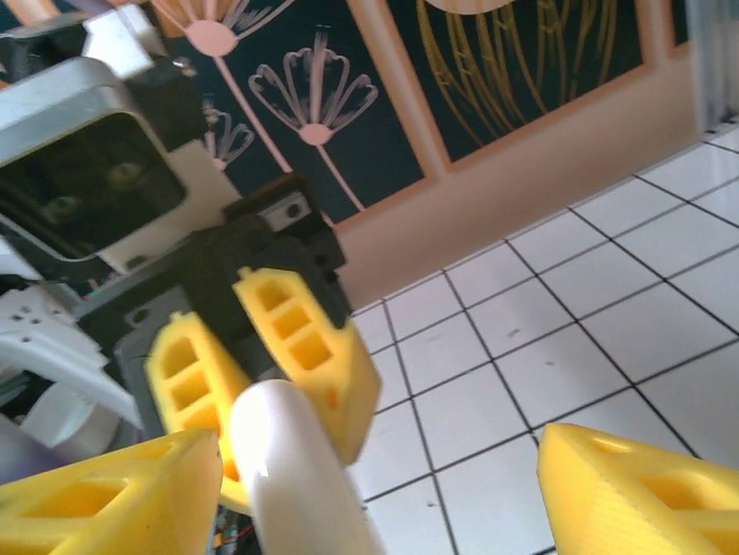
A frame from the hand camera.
1. Tell me if the surface at (x=298, y=296) is beyond 20 cm from the camera.
No
2. Tell me if the white case at (x=295, y=468) is beyond 6.4 cm from the camera.
Yes
3. Tell me if the surface at (x=46, y=197) is beyond 20 cm from the camera.
No
4. Tell me if the surface at (x=501, y=532) is beyond 20 cm from the camera.
Yes
5. Tell me if the surface at (x=286, y=235) is beyond 8.9 cm from the camera.
Yes
6. Tell me if the surface at (x=605, y=34) is beyond 40 cm from the camera.
Yes
